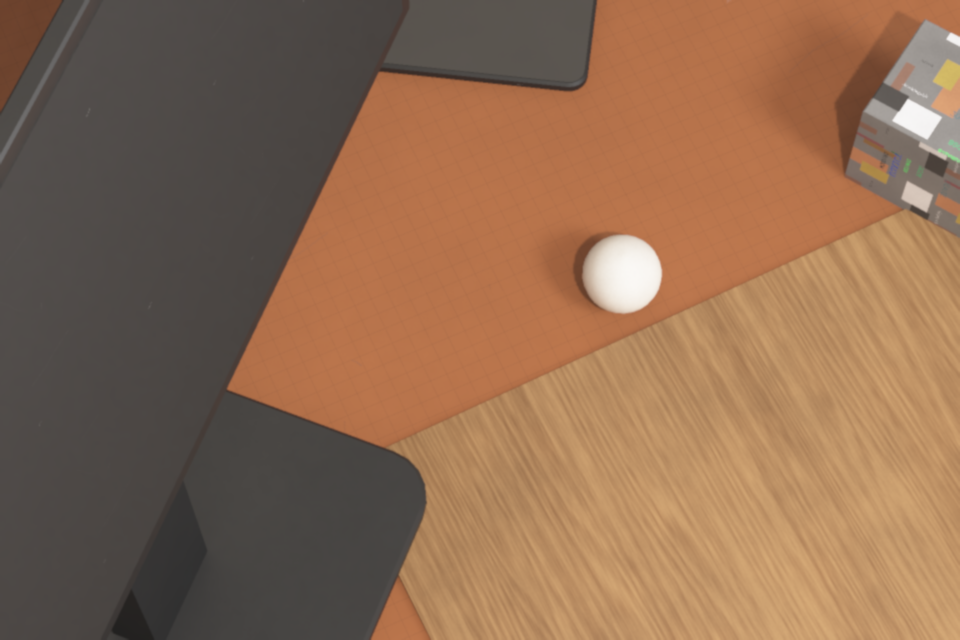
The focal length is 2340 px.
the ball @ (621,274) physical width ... 3.9 centimetres
